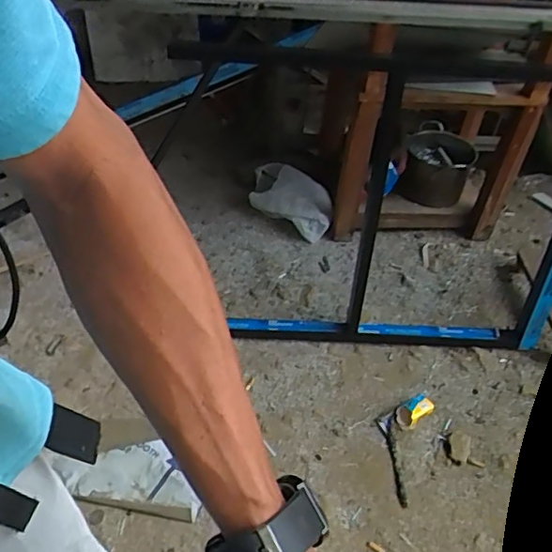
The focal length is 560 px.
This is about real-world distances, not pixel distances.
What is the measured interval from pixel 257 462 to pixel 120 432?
108.6cm

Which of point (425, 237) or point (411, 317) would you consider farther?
point (425, 237)

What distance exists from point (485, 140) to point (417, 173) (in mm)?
373

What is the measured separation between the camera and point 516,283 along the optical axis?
165.3 cm

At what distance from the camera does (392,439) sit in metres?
1.295

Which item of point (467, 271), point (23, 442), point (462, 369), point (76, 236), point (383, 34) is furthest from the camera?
point (467, 271)

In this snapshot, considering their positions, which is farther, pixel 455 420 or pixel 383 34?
pixel 455 420

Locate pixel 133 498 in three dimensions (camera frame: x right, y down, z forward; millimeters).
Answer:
(-295, 461, 1162)

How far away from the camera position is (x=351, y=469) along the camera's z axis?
1235 mm

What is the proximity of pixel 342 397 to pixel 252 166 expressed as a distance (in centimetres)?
100.1

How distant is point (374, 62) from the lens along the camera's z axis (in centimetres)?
119.4

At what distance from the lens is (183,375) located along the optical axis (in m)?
0.262

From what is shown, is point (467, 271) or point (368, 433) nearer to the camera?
point (368, 433)

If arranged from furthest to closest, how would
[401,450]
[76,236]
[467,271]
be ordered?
[467,271]
[401,450]
[76,236]

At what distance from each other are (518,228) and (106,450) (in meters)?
1.451

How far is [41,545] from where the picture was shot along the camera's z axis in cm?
47.3

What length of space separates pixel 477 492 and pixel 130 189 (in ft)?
3.924

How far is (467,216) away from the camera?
178.7cm

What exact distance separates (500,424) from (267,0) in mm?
1069

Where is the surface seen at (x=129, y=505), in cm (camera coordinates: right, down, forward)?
(-30.2, 47.3, 115.2)

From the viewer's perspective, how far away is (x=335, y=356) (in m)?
1.466

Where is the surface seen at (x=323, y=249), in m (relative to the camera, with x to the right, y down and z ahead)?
(0.150, -0.085, 1.771)

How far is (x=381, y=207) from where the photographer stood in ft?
5.925
